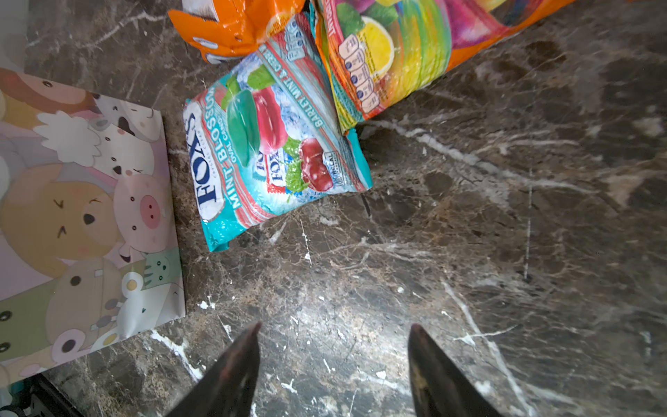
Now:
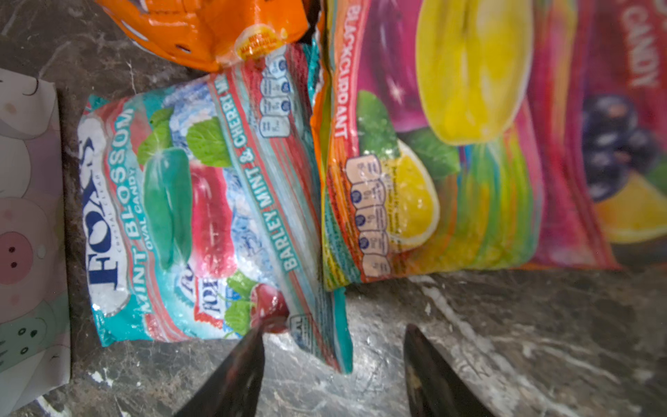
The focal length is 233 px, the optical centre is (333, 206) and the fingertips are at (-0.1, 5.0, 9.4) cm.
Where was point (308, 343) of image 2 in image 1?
[340, 172]
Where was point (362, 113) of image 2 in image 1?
[340, 15]
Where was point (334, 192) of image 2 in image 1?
[335, 67]
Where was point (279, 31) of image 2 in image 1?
[289, 10]
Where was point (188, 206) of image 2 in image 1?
[255, 115]
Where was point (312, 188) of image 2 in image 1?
[324, 81]
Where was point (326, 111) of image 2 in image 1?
[323, 33]
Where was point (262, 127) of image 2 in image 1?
[289, 56]
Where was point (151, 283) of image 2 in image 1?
[238, 181]
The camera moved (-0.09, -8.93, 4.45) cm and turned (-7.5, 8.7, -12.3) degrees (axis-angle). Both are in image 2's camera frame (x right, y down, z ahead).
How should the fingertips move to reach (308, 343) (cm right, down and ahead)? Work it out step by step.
In image 1: (340, 172)
Lens distortion: small
Without the rotation = (340, 172) rotated by (7.5, -8.7, 12.3) degrees = (315, 139)
Parallax in y = 139 - 343 = -204 px
Pixels from centre = 139 - 206 = -67 px
Depth = (focal length * move down - pixels from centre * move ahead) / parallax = (233 * (-8.93) - (-67) * 4.45) / (-204) = (-2080.69 - (-298.15)) / (-204) = -1782.54 / (-204) = 8.7 cm
Right of the camera: about -0.9 cm
Down from the camera: about 4.8 cm
Offset = (right, down, depth) - fingertips = (-0.9, 4.8, 8.7) - (-0.1, 5.0, 9.4) = (-0.8, -0.2, -0.7) cm
Between the fingers? yes
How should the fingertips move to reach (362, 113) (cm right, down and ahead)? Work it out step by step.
In image 1: (340, 15)
Lens distortion: small, but non-square pixels can throw off triangulation
Estimated depth: about 7.4 cm
Right of the camera: about 0.9 cm
Down from the camera: about -2.8 cm
Offset = (right, down, depth) - fingertips = (0.9, -2.8, 7.4) - (-0.1, 5.0, 9.4) = (1.0, -7.8, -2.0) cm
Between the fingers? no
